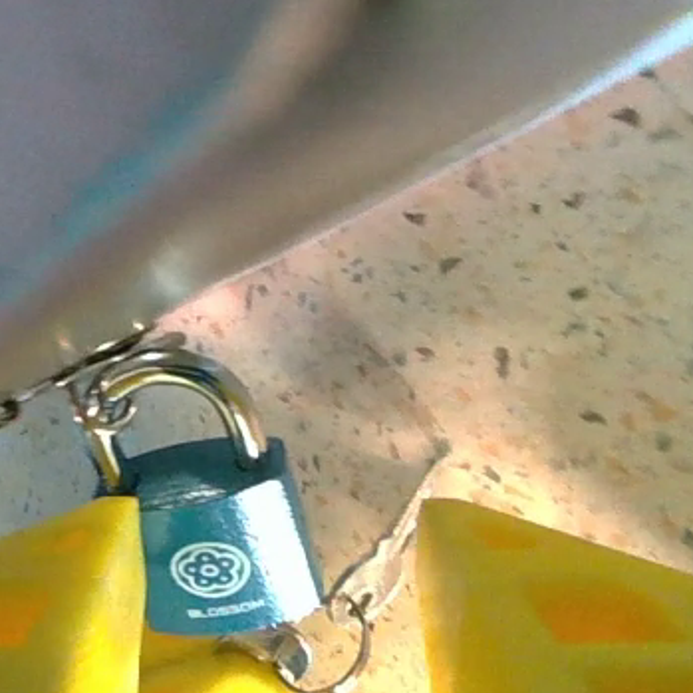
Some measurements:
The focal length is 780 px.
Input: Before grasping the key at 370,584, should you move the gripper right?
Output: yes
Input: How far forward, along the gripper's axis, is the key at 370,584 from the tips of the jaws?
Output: 2.4 centimetres
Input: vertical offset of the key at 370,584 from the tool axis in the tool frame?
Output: 3.7 centimetres down
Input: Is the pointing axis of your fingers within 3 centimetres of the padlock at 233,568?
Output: yes
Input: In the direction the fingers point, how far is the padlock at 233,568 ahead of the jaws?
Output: 0.8 centimetres
